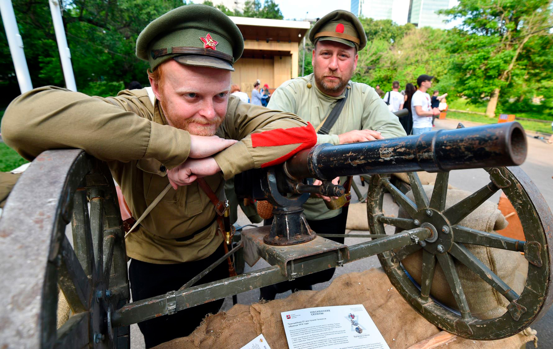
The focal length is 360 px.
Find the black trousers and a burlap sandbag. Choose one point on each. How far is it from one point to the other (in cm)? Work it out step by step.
Black trousers: at (318, 276), depth ~ 155.4 cm
Burlap sandbag: at (486, 255), depth ~ 119.1 cm
Offset across the image ~ 54.0 cm
Depth offset = 155.4 - 119.1 = 36.3 cm
Total distance = sqrt(offset across the image**2 + depth offset**2) = sqrt(54.0**2 + 36.3**2) = 65.1 cm
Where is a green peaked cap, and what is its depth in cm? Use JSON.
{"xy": [192, 38], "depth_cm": 86.7}
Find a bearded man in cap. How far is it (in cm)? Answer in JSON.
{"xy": [346, 122], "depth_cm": 144.7}
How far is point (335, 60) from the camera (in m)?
1.404
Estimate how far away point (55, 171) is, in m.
0.625
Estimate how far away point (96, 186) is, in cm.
87.0
